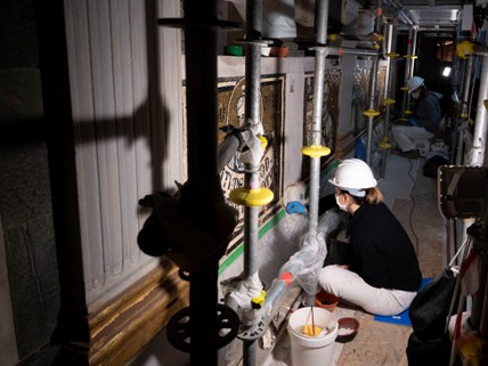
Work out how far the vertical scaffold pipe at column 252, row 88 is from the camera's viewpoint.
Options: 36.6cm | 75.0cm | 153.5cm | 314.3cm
153.5cm
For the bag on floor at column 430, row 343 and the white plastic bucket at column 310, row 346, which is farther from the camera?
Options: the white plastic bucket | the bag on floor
the white plastic bucket
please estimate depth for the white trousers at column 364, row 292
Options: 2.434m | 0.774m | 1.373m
2.434m
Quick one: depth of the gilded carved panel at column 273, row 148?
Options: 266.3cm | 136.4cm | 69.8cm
266.3cm
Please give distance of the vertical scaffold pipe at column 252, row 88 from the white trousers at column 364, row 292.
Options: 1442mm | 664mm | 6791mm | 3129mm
1442mm
